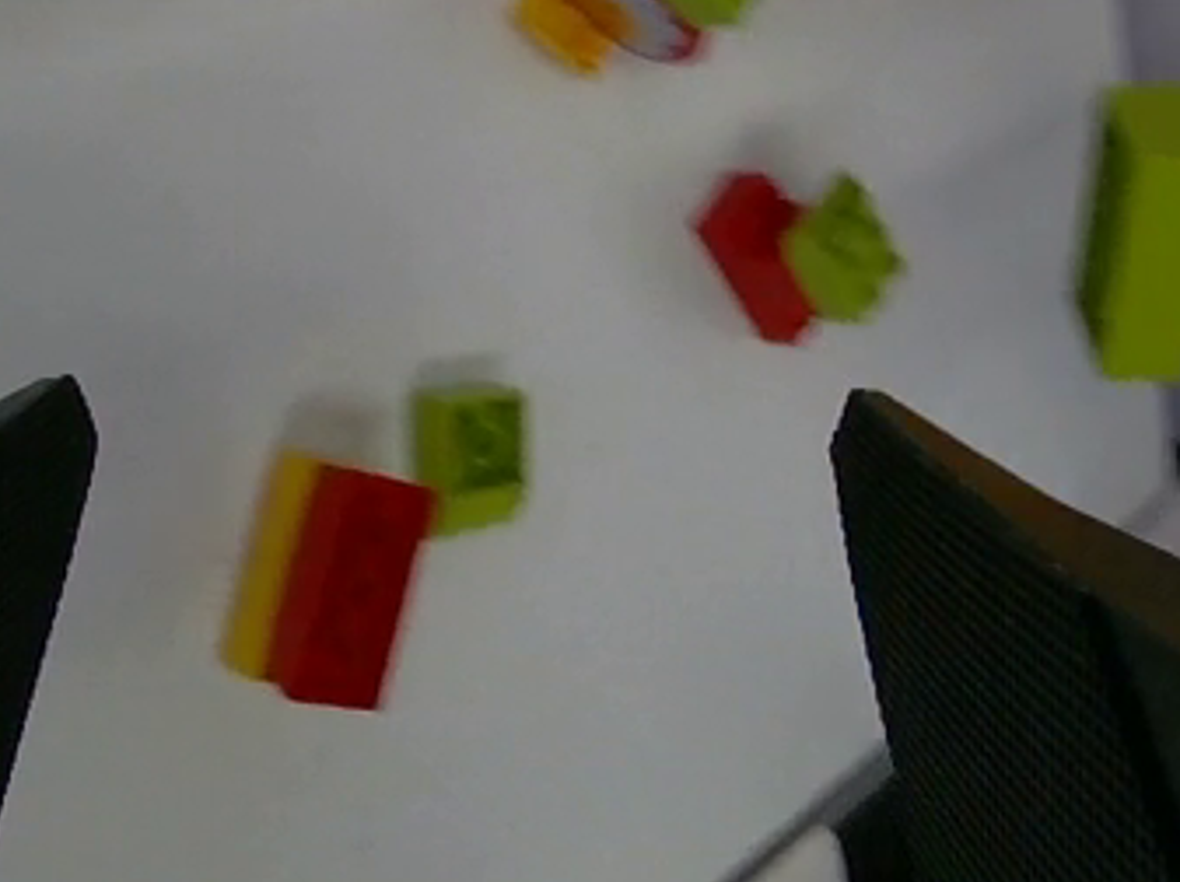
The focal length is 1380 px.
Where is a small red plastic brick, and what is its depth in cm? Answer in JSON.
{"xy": [369, 523], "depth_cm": 38.1}
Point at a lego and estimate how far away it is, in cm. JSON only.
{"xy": [470, 428], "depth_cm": 43.1}
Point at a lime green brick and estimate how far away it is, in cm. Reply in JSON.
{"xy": [838, 250], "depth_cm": 48.6}
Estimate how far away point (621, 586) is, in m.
0.500
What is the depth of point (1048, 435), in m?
0.692
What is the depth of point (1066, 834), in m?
0.089
